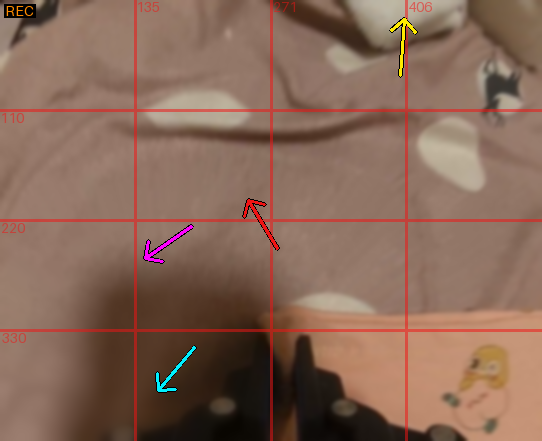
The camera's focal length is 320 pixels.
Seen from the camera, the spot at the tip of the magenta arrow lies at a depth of 129 mm.
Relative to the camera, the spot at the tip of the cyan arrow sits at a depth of 102 mm.
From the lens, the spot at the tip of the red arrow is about 156 mm away.
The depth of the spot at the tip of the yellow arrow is 230 mm.
